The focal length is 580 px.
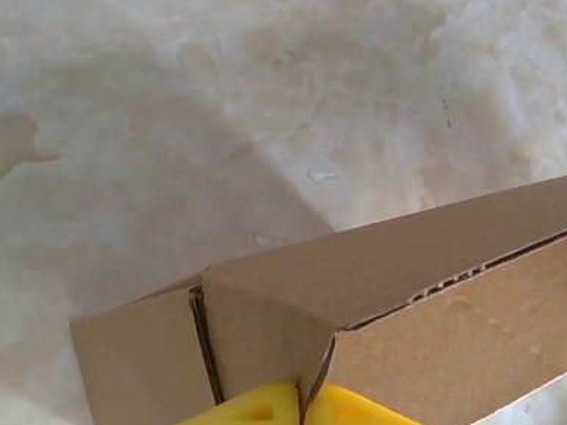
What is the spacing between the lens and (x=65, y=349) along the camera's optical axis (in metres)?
0.245

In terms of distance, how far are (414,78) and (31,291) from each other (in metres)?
0.262

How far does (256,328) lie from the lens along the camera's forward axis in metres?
0.106

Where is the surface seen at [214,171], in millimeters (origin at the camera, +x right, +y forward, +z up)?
(-35, 295, 21)

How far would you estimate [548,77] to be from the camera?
44.8 cm

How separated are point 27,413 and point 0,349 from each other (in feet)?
0.092

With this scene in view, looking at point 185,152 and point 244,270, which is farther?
point 185,152

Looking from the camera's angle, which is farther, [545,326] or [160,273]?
[160,273]

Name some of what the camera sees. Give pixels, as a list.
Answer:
- box (468, 289)

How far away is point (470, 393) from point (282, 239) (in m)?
0.162

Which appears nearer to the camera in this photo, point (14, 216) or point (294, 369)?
point (294, 369)

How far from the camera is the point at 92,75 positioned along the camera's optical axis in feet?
0.905

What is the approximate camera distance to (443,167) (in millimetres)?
372

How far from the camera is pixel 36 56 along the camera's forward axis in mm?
266

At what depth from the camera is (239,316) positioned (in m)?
0.111

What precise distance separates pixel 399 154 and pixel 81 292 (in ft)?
0.663

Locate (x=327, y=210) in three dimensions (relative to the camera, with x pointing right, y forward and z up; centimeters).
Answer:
(2.4, 32.2, 0.1)

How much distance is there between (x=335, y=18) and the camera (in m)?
0.357
